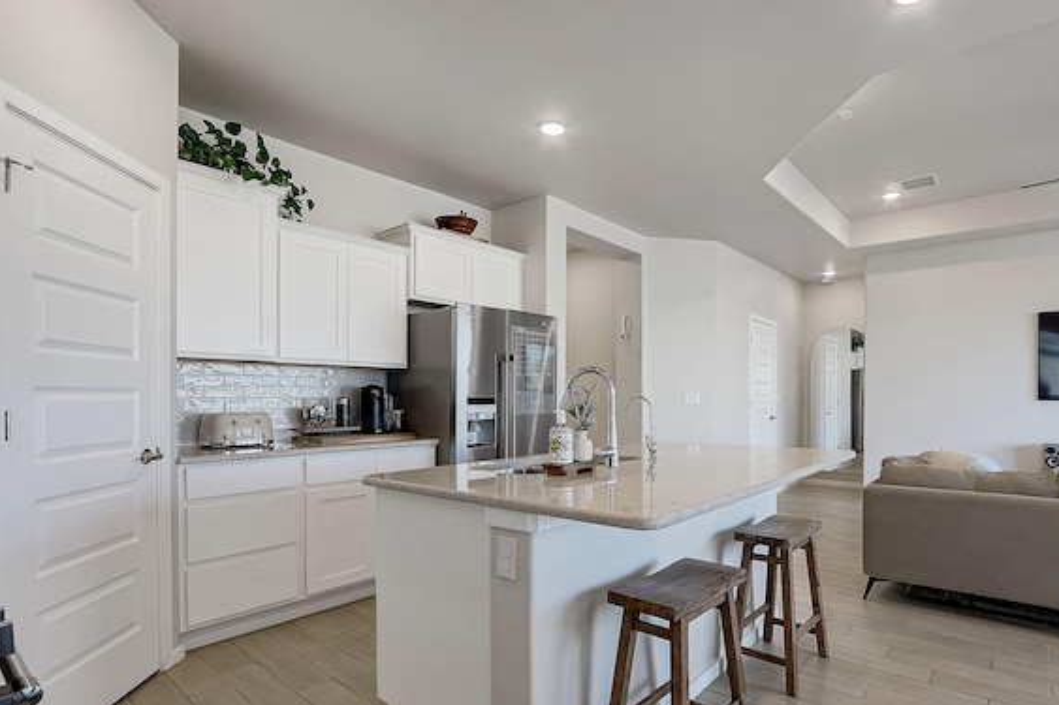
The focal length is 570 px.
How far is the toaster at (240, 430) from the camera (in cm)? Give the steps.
Opposite edges: (197, 431), (273, 430)
Actual size ≈ 40.1 cm
Size in pixels = √((273 - 197)² + (431 - 430)²) = 76 px
Depth = focal length × actual size / size in pixels = 570 × 40.1 / 76 = 300.8 cm
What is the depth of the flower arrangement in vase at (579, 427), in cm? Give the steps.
Opposite edges: (578, 386), (578, 462)
Actual size ≈ 30.3 cm
Size in pixels = 462 - 386 = 76 px
Depth = focal length × actual size / size in pixels = 570 × 30.3 / 76 = 227.2 cm
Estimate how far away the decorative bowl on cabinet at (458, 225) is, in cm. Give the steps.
Opposite edges: (434, 217), (477, 227)
Actual size ≈ 31.2 cm
Size in pixels = √((477 - 434)² + (227 - 217)²) = 44 px
Depth = focal length × actual size / size in pixels = 570 × 31.2 / 44 = 404.2 cm
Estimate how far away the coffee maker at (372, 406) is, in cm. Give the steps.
Opposite edges: (373, 384), (372, 434)
Actual size ≈ 32.4 cm
Size in pixels = √((373 - 372)² + (434 - 384)²) = 50 px
Depth = focal length × actual size / size in pixels = 570 × 32.4 / 50 = 369.4 cm
